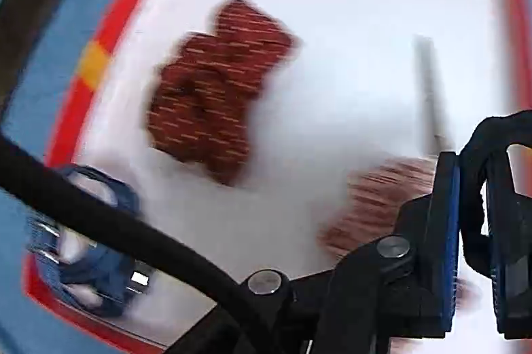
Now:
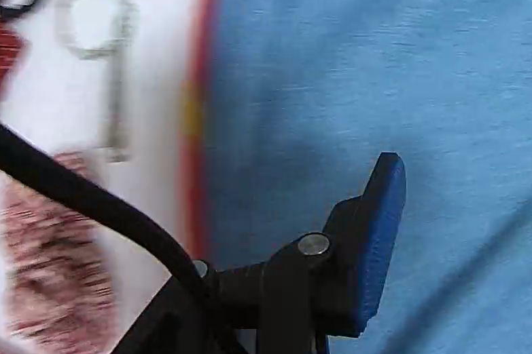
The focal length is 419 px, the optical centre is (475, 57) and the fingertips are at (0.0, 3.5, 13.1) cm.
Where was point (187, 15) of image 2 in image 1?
[496, 58]
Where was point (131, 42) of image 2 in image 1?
[437, 68]
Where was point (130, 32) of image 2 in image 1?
[434, 58]
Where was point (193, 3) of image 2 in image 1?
[501, 48]
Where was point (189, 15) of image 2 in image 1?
[498, 58]
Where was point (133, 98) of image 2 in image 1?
[449, 119]
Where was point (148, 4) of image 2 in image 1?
[451, 38]
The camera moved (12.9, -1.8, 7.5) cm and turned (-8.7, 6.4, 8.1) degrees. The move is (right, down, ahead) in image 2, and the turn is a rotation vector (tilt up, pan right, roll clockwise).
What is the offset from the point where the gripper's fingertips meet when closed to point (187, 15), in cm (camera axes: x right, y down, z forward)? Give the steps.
In image 1: (496, 58)
Lens distortion: too large to triangulate
Depth ≈ 18.3 cm
Right of the camera ≈ -15.2 cm
Down from the camera ≈ -2.2 cm
From the fingertips = (right, down, depth) - fingertips = (-15.2, -2.2, 18.3) - (0.0, 3.5, 13.1) = (-15.2, -5.7, 5.2) cm
Between the fingers? no
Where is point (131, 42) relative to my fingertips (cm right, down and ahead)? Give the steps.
In image 1: (437, 68)
Lens distortion: too large to triangulate
Depth ≈ 16.5 cm
Right of the camera ≈ -18.1 cm
Down from the camera ≈ -0.8 cm
From the fingertips = (right, down, depth) - fingertips = (-18.1, -0.8, 16.5) - (0.0, 3.5, 13.1) = (-18.1, -4.3, 3.4) cm
Between the fingers? no
